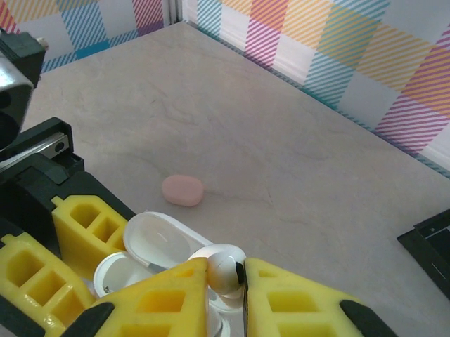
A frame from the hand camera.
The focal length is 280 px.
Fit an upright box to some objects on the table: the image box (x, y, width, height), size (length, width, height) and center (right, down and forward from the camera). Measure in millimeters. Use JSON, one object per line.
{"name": "pink soap bar", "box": [162, 175, 42, 31], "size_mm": [58, 39, 25], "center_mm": [-61, 37, 403]}

